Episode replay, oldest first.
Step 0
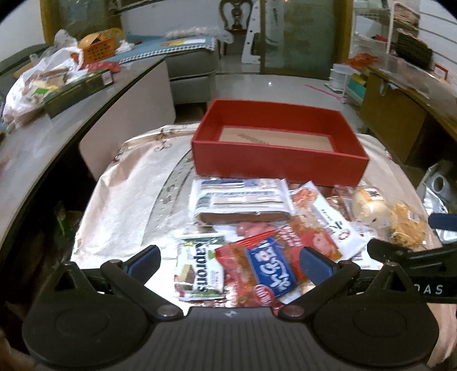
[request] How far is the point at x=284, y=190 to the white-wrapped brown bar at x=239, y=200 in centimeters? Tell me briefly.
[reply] My estimate is 7.7 cm.
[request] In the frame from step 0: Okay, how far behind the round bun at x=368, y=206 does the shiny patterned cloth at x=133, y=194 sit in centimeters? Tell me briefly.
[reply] 8.0 cm behind.
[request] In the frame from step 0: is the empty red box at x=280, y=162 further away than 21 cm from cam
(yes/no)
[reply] yes
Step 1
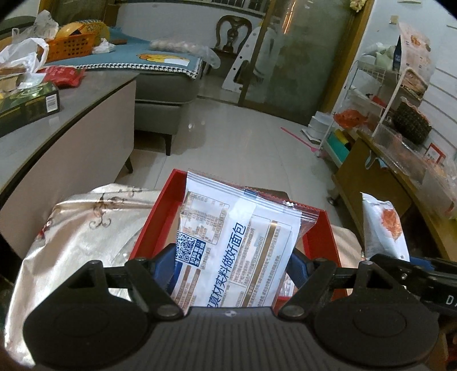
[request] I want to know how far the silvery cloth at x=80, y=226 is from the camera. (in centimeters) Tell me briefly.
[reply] 27.4 cm.
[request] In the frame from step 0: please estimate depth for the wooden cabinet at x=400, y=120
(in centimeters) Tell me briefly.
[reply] The depth is 56.9 cm.
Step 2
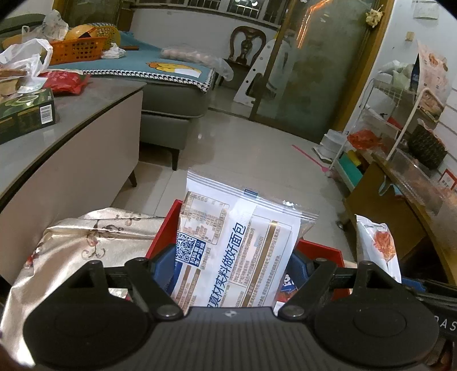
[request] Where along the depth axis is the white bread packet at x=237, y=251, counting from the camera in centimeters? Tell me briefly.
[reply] Its depth is about 13.0 cm.
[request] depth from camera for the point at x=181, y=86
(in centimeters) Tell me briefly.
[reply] About 63.2 cm.
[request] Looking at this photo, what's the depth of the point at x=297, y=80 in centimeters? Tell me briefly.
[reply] Approximately 151.2 cm.
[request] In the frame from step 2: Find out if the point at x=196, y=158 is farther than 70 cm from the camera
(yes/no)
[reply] yes
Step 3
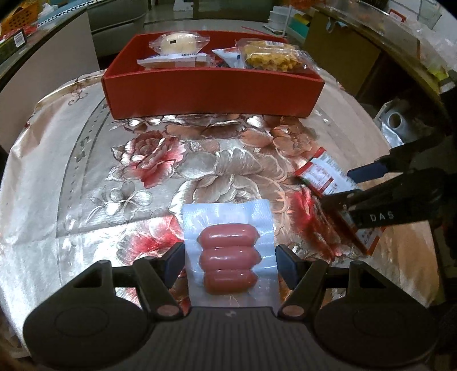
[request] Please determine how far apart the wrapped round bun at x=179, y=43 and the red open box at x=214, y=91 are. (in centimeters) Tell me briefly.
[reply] I'd say 11.4 cm.
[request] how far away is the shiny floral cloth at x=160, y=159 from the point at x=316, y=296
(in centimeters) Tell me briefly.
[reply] Roughly 20.4 cm in a straight line.
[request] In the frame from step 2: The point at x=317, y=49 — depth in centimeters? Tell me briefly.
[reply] Roughly 132.5 cm.
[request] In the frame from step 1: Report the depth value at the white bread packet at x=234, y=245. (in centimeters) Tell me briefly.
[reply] Roughly 13.1 cm.
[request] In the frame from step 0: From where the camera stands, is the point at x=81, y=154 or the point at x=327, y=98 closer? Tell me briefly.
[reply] The closer one is the point at x=81, y=154.
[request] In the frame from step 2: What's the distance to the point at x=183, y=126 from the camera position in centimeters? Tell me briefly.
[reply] Close to 74.3 cm.
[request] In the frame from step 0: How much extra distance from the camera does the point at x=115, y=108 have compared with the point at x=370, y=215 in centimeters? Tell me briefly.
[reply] That's about 13.1 cm.
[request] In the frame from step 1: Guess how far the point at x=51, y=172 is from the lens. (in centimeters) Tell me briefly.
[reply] Approximately 25.6 cm.
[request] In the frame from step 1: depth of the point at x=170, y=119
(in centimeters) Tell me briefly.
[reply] The camera is 78.1 cm from the point at x=170, y=119.
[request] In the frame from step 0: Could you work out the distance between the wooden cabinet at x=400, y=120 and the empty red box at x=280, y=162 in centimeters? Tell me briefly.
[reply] 66.7 cm
